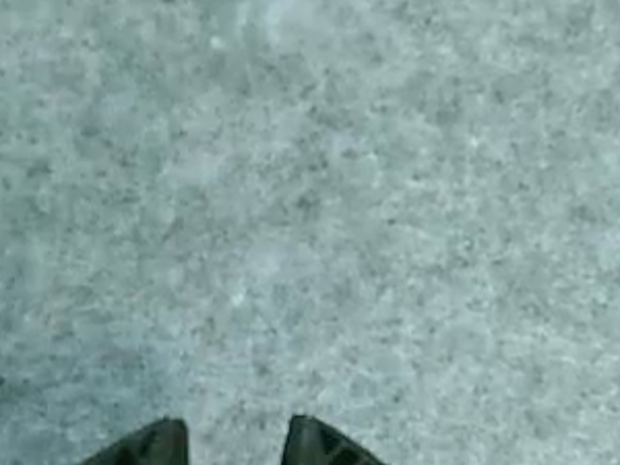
What's the camera depth reading for the spot at pixel <410, 38>? Roughly is fine. Don't use digits.

eighteen centimetres

Report the depth value at the spot at pixel <337, 319>. Roughly is fine. Don't use digits.

seventeen centimetres

Could you estimate how far the spot at pixel <432, 187> is from the camera? Roughly is fine. Don't use digits.

eighteen centimetres

Camera-to-spot at pixel <282, 187> range? Roughly is fine. Don't use digits.

seventeen centimetres

How far is it from the spot at pixel <432, 187> over to the spot at pixel <275, 166>? Roughly is fine. Don't use digits.

three centimetres

